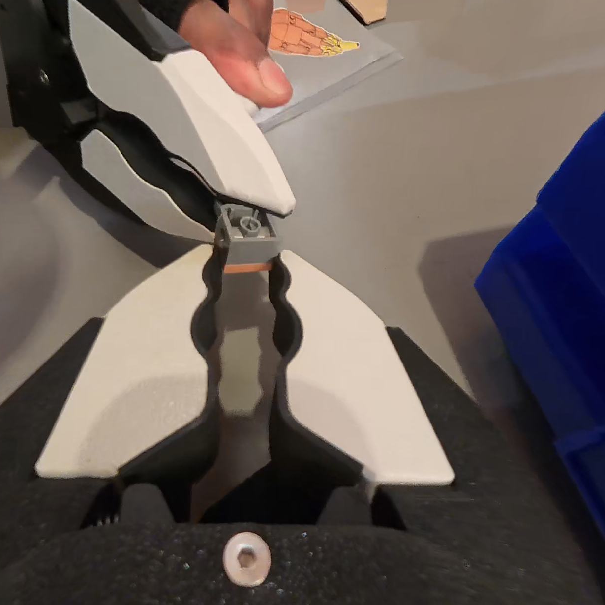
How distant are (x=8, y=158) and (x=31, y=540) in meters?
0.270

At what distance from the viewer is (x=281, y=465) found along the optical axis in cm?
7.9

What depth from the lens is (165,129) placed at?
0.383 feet

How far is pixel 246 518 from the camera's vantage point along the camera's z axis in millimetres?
153

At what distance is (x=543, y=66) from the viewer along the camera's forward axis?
0.945 ft

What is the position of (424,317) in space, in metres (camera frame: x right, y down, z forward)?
(0.053, 0.006, 0.197)

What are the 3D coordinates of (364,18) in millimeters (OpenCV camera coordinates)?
(43, -219, 303)

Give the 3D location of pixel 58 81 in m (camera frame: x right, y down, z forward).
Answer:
(-0.092, -0.082, 0.132)

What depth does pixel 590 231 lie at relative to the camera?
115 mm

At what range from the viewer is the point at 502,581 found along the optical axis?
0.058 meters

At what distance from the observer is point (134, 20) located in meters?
0.101

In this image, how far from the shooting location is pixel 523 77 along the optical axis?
0.924 ft

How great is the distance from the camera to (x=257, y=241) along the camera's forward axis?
0.119 m
